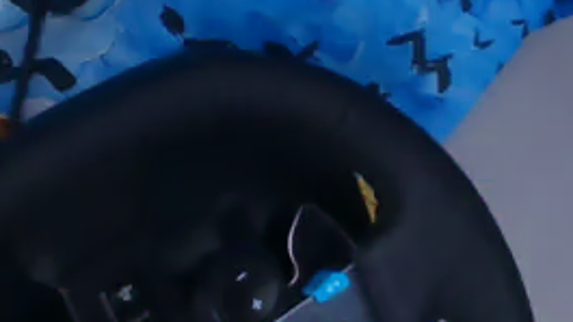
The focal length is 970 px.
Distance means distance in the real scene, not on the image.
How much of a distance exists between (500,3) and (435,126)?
108 millimetres

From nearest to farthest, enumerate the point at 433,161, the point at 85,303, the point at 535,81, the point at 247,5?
the point at 85,303 → the point at 433,161 → the point at 247,5 → the point at 535,81

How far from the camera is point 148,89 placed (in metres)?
0.31

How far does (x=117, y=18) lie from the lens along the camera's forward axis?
0.41 m

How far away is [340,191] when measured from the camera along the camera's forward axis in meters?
0.40

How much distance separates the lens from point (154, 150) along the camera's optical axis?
0.32 metres

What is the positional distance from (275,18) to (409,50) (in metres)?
0.14

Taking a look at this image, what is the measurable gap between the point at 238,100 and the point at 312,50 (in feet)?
0.68

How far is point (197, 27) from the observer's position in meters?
0.45

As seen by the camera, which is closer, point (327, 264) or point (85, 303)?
point (85, 303)

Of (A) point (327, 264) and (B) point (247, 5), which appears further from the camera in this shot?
(B) point (247, 5)

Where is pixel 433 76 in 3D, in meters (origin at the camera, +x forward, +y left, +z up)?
(0.653, -0.099, 0.057)

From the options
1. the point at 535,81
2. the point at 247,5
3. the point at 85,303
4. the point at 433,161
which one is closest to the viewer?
the point at 85,303

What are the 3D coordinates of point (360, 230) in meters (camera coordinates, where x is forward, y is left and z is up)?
(0.379, -0.028, -0.027)

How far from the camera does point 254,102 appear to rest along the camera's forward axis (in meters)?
0.33

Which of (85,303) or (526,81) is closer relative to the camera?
(85,303)

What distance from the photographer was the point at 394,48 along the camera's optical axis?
590mm

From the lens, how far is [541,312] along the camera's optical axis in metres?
0.84

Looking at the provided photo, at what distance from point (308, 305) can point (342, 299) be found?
0.044 feet

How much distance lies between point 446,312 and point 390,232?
3.8cm

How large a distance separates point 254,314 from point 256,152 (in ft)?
0.18

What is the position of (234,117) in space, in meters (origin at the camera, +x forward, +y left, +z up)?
(0.331, 0.018, 0.015)

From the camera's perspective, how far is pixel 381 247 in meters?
0.36
